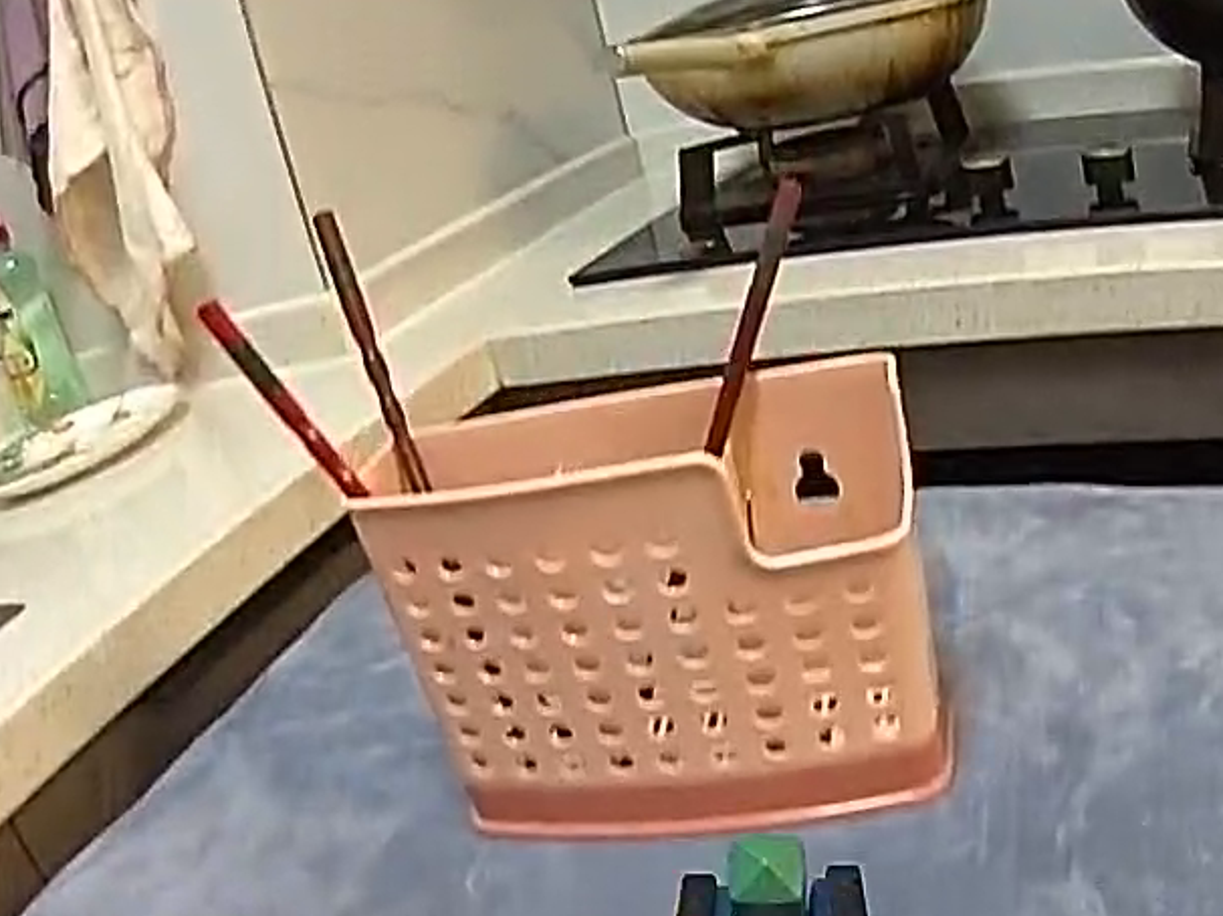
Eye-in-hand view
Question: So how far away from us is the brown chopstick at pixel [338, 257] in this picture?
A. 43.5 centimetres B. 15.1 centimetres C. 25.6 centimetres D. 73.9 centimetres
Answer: A

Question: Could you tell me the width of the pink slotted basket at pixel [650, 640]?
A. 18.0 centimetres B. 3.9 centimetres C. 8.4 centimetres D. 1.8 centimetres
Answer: A

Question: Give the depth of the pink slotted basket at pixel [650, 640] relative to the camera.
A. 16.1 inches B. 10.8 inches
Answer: A

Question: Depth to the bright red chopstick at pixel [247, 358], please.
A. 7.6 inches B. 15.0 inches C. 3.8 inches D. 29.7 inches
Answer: B

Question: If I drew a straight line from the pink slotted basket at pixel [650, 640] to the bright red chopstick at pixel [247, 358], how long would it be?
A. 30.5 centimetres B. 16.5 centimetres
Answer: B

